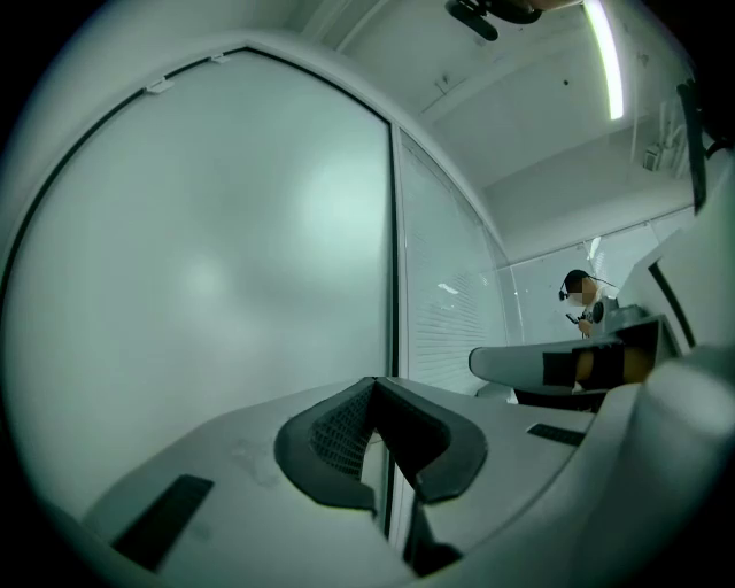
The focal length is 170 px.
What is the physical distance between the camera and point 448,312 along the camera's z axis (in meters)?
0.64

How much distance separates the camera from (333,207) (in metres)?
0.41

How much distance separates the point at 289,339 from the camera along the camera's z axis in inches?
11.19

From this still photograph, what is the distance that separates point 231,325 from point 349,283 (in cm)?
24.7

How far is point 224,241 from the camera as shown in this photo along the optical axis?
0.792 feet

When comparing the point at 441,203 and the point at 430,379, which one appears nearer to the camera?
the point at 430,379

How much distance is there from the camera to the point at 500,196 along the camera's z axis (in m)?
2.38

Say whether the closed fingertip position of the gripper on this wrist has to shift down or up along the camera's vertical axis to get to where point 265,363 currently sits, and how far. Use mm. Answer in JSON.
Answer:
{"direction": "down", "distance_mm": 63}

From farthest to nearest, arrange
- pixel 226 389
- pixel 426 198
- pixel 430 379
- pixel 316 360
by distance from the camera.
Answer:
1. pixel 426 198
2. pixel 430 379
3. pixel 316 360
4. pixel 226 389

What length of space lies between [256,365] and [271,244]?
0.22 m

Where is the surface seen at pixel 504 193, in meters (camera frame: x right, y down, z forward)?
(2.324, -1.730, 2.312)

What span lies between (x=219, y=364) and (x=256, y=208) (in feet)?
0.94

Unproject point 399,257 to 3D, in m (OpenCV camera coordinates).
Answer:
(0.083, -0.102, 0.488)

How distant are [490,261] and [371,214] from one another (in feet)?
4.56

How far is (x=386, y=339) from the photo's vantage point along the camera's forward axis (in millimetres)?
423

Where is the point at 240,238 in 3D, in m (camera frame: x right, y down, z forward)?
(-0.231, -0.098, 0.260)

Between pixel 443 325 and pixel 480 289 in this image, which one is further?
pixel 480 289

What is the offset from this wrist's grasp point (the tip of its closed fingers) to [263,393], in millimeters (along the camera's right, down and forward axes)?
(-182, 111, 125)

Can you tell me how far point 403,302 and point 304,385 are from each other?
1.003 ft

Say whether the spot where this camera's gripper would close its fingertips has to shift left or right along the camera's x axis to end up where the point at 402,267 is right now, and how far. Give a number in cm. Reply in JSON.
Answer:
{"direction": "right", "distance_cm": 8.5}

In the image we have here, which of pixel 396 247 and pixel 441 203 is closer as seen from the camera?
pixel 396 247

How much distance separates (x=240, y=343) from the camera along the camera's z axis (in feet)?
0.76

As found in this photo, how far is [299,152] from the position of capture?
369 mm

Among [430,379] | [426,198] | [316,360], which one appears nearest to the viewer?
[316,360]

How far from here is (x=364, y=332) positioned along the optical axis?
387 mm

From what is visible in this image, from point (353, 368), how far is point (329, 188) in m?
0.44

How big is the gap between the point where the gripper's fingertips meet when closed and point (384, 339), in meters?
0.32
